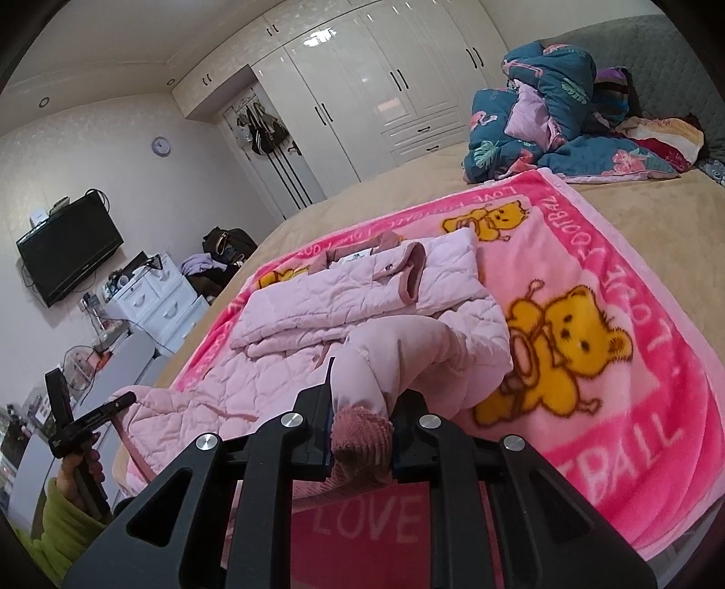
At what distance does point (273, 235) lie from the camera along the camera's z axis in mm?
1603

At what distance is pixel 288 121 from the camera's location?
7.486 feet

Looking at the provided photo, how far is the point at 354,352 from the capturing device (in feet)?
0.328

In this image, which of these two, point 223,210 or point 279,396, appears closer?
point 279,396

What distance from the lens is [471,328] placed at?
0.314m

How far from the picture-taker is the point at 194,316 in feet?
5.362

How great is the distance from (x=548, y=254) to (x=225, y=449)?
48.6 centimetres

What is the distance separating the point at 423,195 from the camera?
0.962 m

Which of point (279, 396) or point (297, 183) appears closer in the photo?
point (279, 396)

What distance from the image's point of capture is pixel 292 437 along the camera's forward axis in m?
0.071

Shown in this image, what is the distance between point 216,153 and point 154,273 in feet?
6.826

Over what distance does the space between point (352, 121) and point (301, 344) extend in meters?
2.497

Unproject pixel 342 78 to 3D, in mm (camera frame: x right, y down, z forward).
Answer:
(-171, -2038, 1986)

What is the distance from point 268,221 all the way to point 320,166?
1.213m

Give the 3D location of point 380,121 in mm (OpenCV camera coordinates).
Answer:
(184, -1648, 2226)

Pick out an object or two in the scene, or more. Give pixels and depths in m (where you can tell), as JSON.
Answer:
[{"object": "TV", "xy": [68, 249]}, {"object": "jacket", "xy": [362, 308], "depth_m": 0.413}]

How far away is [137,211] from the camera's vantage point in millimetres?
1643

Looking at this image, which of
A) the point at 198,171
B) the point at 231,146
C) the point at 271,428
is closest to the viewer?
the point at 271,428
